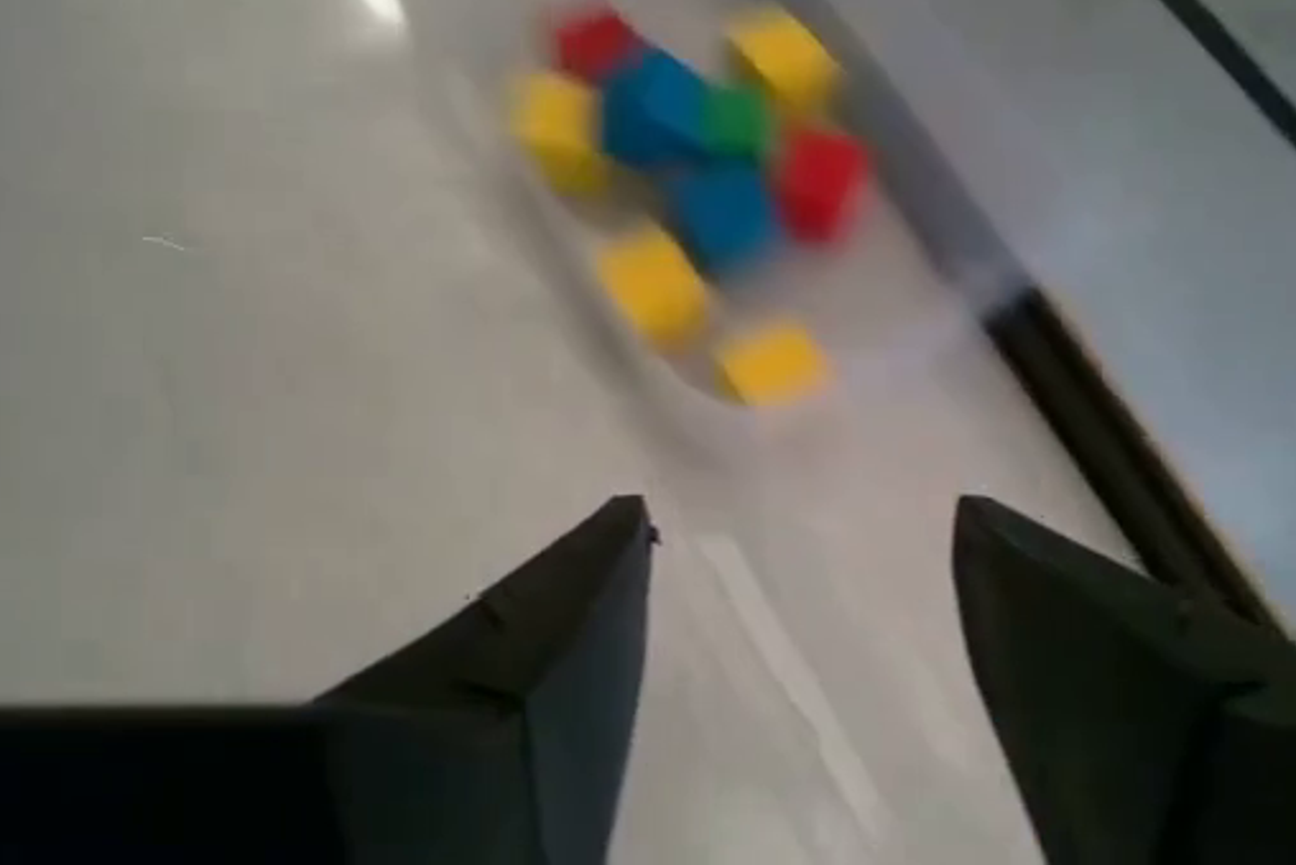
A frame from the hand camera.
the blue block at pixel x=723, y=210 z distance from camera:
29.9 centimetres
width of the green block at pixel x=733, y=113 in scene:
2.6 centimetres
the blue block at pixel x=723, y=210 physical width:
3.6 centimetres
